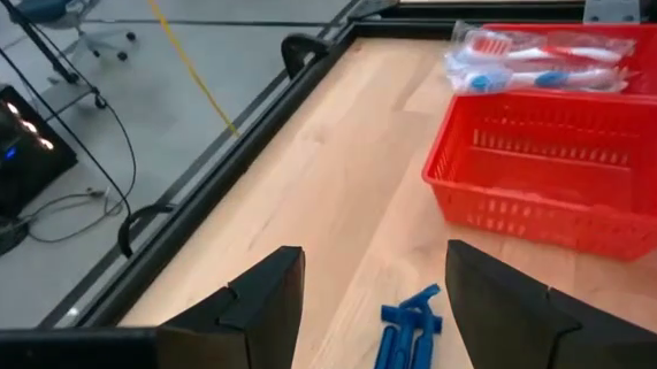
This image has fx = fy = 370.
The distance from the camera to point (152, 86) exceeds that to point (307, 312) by 2302 millimetres.
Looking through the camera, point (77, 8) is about 2755 millimetres away.
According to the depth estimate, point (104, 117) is 2411 millimetres from the camera.
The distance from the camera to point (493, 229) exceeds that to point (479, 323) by 187 millimetres.
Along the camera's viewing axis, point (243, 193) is 367 millimetres out.
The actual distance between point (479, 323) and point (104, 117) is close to 2791 millimetres.
